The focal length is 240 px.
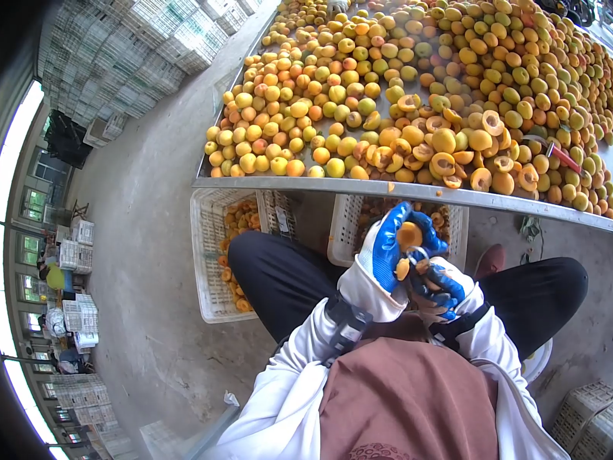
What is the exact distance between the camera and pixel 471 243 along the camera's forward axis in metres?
0.688

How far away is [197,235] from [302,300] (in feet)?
1.968

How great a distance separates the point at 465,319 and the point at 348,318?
0.209 m

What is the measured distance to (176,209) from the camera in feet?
4.411

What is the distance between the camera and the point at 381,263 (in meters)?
0.306

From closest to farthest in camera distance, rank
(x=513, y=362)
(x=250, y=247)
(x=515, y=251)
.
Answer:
(x=513, y=362) < (x=250, y=247) < (x=515, y=251)

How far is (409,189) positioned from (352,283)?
0.206m

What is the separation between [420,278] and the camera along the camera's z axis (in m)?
0.295

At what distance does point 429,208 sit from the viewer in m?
0.716

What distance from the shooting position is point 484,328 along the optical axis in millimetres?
273

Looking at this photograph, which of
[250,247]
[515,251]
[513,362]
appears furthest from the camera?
[515,251]

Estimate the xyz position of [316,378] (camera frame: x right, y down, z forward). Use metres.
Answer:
(0.008, 0.188, 0.255)

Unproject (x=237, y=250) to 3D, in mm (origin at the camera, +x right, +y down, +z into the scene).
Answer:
(-143, 43, 467)

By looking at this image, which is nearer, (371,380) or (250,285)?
(371,380)

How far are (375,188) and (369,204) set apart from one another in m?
0.454

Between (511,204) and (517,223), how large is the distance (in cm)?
49.8

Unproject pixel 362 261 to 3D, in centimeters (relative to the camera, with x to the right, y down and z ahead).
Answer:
(7.6, 4.3, 31.0)

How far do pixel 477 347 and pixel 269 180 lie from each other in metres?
0.539

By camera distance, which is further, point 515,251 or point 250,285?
point 515,251

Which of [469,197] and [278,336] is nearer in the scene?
[469,197]

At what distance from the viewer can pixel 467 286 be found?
0.992 feet

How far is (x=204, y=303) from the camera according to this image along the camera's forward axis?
0.780 metres

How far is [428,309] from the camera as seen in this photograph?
305 mm
